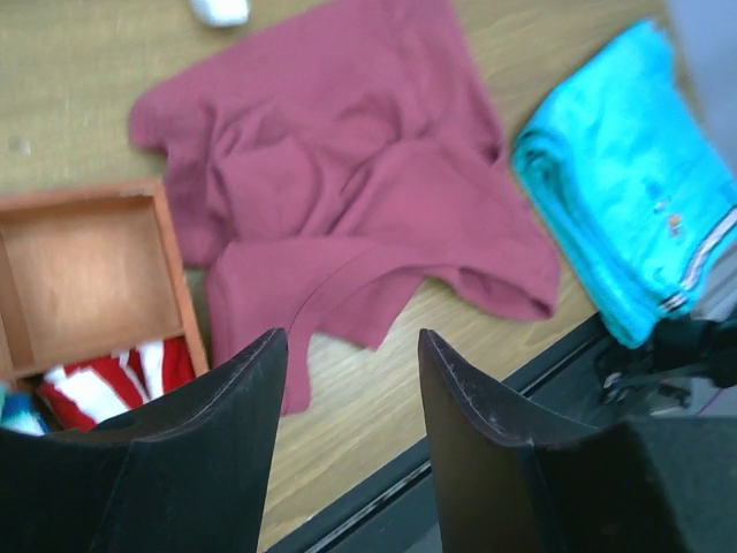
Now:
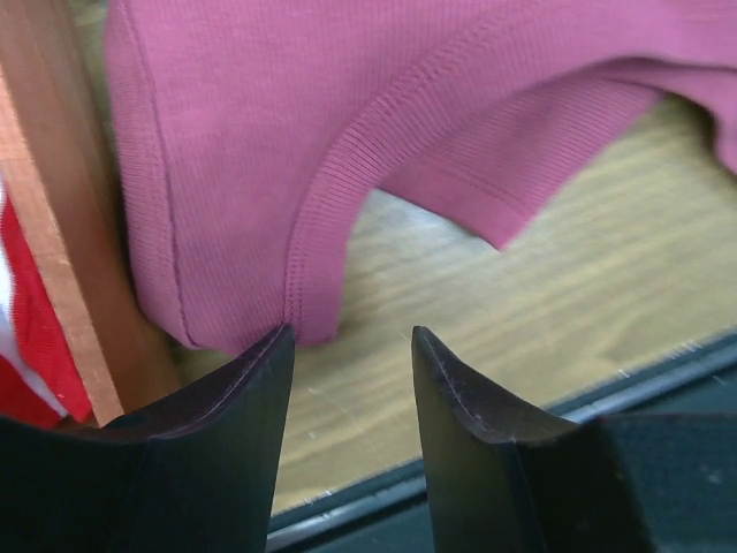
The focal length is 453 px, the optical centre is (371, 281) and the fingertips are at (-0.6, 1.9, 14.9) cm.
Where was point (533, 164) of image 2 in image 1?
[381, 310]
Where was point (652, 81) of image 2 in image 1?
[417, 272]
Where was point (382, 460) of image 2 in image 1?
[339, 489]
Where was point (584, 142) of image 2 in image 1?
[399, 299]
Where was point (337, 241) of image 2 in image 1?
[304, 354]
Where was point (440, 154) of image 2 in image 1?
[341, 311]
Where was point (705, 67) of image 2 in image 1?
[434, 265]
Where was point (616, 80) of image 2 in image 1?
[404, 273]
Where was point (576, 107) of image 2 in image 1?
[391, 285]
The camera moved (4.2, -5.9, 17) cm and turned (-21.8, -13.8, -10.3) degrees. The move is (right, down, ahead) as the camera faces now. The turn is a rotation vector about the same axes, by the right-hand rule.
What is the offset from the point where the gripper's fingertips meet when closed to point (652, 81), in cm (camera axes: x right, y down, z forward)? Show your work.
Same point in image 1: (417, 272)
Lens distortion: small
Without the rotation = (417, 272) rotated by (21.8, 13.8, 10.3) degrees = (560, 104)
Disparity in x = 560 - 652 = -92 px
Pixels from centre = 560 - 371 = 189 px
Depth = (focal length × move right - pixels from centre × move ahead) / disparity = (453 × 4.2 - 189 × 17) / (-92) = (1902.6 - 3213) / (-92) = -1310.4 / (-92) = 14.2 cm
Right of the camera ≈ 8.9 cm
Down from the camera ≈ -6.4 cm
From the fingertips = (right, down, depth) - fingertips = (8.9, -6.4, 14.2) - (-0.6, 1.9, 14.9) = (9.5, -8.3, -0.7) cm
Would closing now pinch that exact spot? no
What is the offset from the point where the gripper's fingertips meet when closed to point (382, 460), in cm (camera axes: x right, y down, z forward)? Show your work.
Same point in image 1: (339, 489)
Lens distortion: small
Without the rotation = (339, 489) rotated by (21.8, 13.8, 10.3) degrees = (429, 306)
Disparity in y = 306 - 460 = -154 px
Pixels from centre = 306 - 281 = 25 px
Depth = (focal length × move down - pixels from centre × move ahead) / disparity = (453 × (-5.9) - 25 × 17) / (-154) = (-2672.7 - 425) / (-154) = -3097.7 / (-154) = 20.1 cm
Right of the camera = (x - centre x) × depth / focal length = (382 - 371) × 20.1 / 453 = 0.5 cm
Down from the camera = (y - centre y) × depth / focal length = (460 - 281) × 20.1 / 453 = 7.9 cm
From the fingertips = (right, down, depth) - fingertips = (0.5, 7.9, 20.1) - (-0.6, 1.9, 14.9) = (1.1, 6.0, 5.2) cm
Would closing now pinch that exact spot? no
